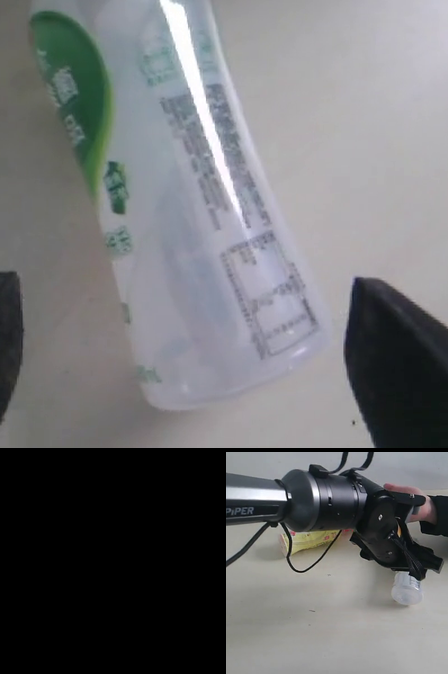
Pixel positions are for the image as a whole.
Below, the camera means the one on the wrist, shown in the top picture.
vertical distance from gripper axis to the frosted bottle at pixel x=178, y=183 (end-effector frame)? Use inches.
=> up by 0.5
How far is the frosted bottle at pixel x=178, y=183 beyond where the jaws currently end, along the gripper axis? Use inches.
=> 1.8
